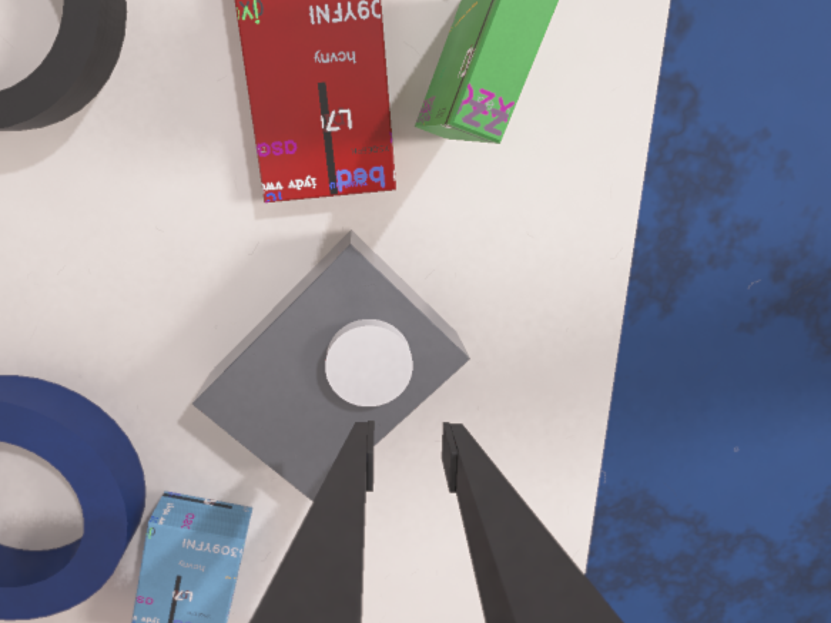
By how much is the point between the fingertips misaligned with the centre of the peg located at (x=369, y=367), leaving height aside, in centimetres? about 1 cm
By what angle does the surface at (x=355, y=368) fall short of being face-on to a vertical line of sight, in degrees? about 0 deg
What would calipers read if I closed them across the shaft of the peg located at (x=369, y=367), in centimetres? about 3 cm
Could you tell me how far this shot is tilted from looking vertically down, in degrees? about 19 deg
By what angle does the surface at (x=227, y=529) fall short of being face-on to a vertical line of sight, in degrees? about 89 deg
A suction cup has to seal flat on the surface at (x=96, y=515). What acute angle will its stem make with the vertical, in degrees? about 0 deg
